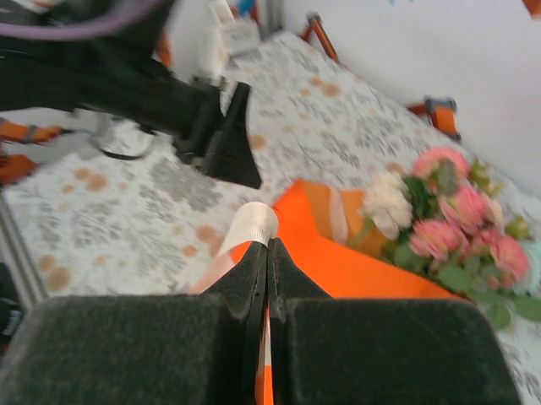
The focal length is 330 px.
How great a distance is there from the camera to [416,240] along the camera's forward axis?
1.463 ft

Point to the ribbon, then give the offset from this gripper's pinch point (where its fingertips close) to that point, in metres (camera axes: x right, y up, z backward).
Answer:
(255, 224), offset (-0.006, 0.009, 0.003)

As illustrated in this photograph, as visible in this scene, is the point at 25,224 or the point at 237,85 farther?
the point at 25,224

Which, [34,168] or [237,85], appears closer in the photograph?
[237,85]

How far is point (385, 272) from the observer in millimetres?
431

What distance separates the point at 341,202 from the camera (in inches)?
22.02

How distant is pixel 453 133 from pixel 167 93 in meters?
0.54

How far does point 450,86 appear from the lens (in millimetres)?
568

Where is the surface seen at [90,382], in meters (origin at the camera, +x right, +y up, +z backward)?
(-0.016, -0.016, -0.029)

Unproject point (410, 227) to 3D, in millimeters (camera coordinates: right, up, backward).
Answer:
(200, -38, -479)

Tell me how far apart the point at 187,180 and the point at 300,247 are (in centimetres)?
25.6

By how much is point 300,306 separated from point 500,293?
510mm

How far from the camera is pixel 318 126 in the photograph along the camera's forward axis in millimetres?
648

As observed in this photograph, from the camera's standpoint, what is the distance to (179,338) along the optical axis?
0.105 feet

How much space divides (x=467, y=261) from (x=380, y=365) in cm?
46.4

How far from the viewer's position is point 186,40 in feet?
2.39

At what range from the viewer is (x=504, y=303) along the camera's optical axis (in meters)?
0.45

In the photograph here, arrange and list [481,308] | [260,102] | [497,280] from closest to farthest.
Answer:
[497,280] → [481,308] → [260,102]
